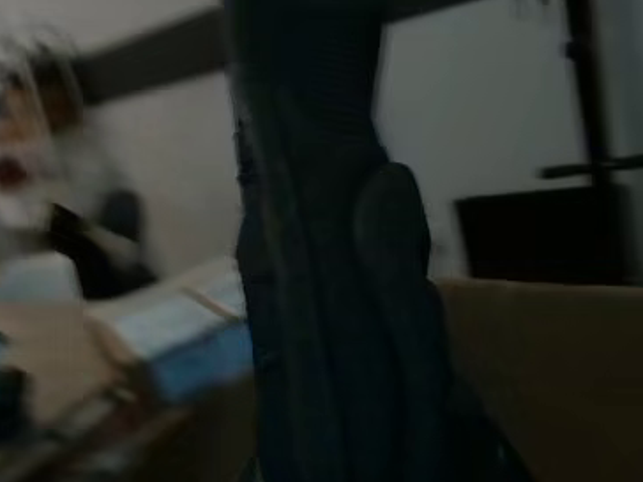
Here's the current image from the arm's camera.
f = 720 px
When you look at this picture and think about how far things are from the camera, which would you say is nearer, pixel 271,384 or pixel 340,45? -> pixel 271,384
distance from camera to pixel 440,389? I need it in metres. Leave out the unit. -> 0.072
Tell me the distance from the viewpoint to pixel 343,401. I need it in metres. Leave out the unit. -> 0.071
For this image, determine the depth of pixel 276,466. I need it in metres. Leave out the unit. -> 0.071
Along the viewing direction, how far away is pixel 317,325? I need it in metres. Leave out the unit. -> 0.073
